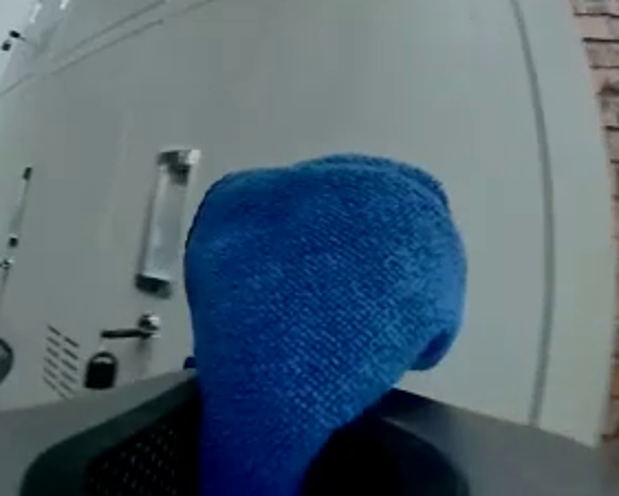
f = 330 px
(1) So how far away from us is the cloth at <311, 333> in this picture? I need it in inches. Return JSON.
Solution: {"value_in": 2.9}
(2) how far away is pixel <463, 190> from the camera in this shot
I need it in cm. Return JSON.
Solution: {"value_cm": 15.0}
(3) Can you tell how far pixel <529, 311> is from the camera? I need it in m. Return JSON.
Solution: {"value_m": 0.134}
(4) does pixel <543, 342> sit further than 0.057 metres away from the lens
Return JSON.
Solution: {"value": true}
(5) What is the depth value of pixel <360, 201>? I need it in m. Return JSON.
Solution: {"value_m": 0.081}
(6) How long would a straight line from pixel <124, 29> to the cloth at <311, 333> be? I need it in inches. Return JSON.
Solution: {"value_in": 15.5}
